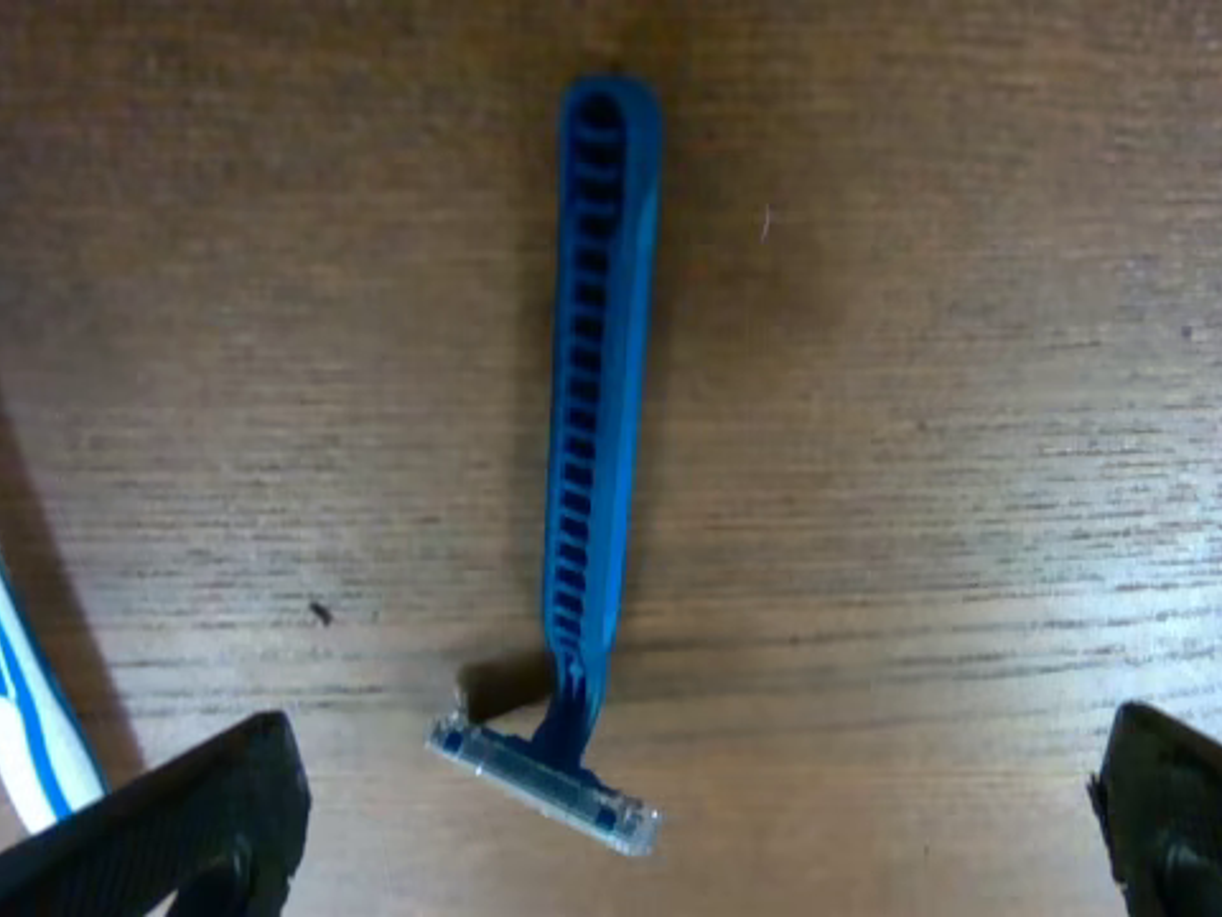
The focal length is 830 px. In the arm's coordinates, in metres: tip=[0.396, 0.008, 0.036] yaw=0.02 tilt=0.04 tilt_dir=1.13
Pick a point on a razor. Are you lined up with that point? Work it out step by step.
Razor: pixel (609, 110)
Going straight down, the gripper lands at: (700, 554)
Gap right in the image ≈ -0.011 m
Gap up in the image ≈ 0.067 m
Image right, in the arm's axes = (cos(yaw), sin(yaw)) = (cos(0.02), sin(0.02)) = (1.000, 0.020)
Image up, in the arm's axes = (-sin(yaw), cos(yaw)) = (-0.020, 1.000)
Move = gap right × image right + gap up × image up = -0.011 × (1.000, 0.020) + 0.067 × (-0.020, 1.000) = (-0.012, 0.067) m
Goal = tip + move = (0.396, 0.008) + (-0.012, 0.067) = (0.384, 0.075) m
Length of the move = √((-0.012)² + 0.067²) = 0.068 m
Lined up (within 0.02 m)? 0.068 ≥ 0.02, so no
